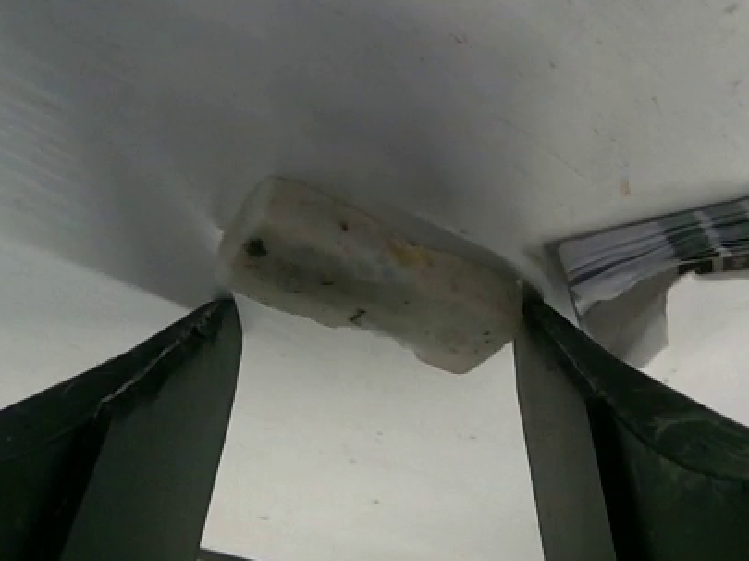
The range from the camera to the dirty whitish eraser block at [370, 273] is 127 mm.
